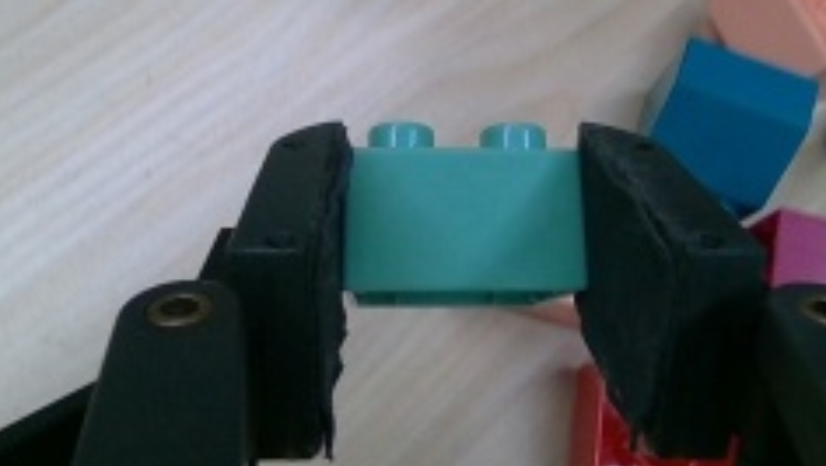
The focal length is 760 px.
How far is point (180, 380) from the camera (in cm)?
6.3
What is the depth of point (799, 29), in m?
0.179
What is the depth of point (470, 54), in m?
0.213
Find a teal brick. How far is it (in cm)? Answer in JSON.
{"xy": [463, 215], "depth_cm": 10.3}
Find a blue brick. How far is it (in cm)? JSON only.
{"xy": [733, 117], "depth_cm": 17.6}
